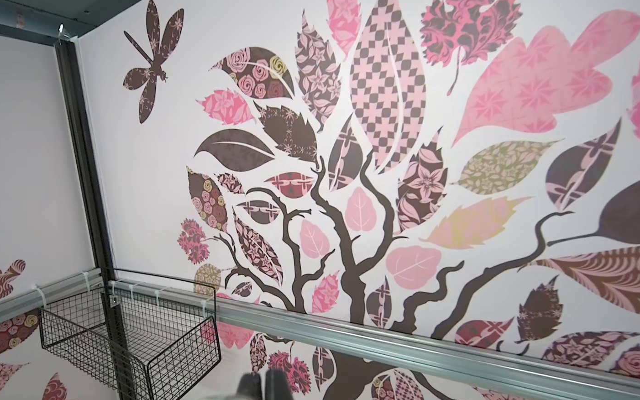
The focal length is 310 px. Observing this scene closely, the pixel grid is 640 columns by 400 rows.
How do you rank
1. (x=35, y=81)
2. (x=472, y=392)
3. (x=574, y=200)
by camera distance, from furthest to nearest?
(x=35, y=81) → (x=472, y=392) → (x=574, y=200)

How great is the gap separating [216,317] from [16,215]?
457mm

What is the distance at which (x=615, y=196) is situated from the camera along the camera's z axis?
0.356 meters

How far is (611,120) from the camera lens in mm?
348

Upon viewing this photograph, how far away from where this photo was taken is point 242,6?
0.451 m

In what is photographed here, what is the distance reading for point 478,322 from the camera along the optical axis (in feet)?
1.378

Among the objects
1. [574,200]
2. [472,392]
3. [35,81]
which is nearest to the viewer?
[574,200]

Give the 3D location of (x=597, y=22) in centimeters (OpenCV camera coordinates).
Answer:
(24.7, -14.9, 34.0)

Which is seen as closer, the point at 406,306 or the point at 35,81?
the point at 406,306

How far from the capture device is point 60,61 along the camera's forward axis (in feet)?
1.945

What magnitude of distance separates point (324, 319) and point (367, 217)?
165 mm

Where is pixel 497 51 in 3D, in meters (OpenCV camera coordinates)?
(0.179, -0.143, 0.368)

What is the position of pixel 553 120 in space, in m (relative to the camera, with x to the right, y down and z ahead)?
(0.228, -0.073, 0.363)

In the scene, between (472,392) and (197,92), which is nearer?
(472,392)

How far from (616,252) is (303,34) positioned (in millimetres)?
412

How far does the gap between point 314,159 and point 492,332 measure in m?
0.303

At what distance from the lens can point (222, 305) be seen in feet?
1.748

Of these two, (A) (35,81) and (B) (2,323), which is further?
(A) (35,81)

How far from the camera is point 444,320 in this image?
1.423 ft

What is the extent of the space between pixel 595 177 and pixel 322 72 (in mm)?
308

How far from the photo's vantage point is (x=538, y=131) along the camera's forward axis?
368mm

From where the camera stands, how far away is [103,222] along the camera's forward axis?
0.653m

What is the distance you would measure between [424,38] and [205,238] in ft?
1.449
